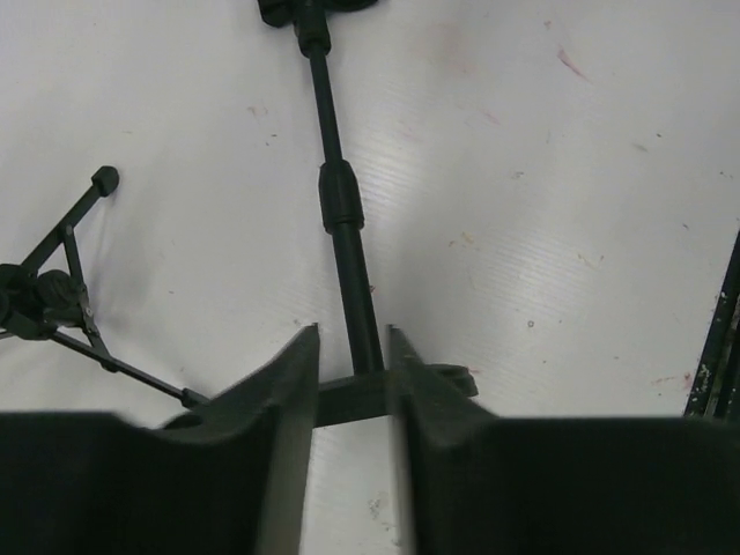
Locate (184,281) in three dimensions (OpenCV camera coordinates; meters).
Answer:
(-0.129, -0.001, 0.309)

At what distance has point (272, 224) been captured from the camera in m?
0.316

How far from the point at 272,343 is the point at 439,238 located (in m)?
0.136

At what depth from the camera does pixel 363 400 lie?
0.639 ft

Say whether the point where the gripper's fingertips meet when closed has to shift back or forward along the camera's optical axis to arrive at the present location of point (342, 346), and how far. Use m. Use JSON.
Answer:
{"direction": "forward", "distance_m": 0.156}

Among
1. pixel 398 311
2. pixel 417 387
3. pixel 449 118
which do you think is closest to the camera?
pixel 417 387

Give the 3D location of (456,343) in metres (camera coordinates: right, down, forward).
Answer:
(0.056, 0.041, 0.307)

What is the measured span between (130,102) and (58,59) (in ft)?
0.212

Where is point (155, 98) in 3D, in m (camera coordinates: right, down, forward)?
(-0.159, -0.135, 0.328)

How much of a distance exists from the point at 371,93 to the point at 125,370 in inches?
9.78

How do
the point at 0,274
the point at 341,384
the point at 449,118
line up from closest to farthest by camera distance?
the point at 341,384
the point at 0,274
the point at 449,118

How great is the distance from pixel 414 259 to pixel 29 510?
291 mm

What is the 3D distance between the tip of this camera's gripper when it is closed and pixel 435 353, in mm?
166

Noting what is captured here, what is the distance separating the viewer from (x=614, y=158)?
12.94 inches

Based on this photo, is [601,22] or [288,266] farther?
[601,22]

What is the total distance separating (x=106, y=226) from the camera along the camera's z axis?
0.314m

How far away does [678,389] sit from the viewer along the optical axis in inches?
12.02

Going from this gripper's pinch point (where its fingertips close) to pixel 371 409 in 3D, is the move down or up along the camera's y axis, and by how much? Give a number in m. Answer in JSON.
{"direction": "down", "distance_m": 0.036}

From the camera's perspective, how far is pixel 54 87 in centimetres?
32.8

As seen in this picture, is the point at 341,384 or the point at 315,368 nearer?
the point at 315,368

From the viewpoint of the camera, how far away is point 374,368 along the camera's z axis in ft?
0.811

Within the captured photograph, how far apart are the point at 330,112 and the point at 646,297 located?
251 millimetres

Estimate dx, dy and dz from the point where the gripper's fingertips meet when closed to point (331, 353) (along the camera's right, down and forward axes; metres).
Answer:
(-0.022, 0.028, 0.155)

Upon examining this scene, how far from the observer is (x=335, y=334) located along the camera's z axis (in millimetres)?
306

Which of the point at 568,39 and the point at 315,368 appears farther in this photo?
the point at 568,39

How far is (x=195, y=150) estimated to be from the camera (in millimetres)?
323

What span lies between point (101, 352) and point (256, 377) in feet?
0.685
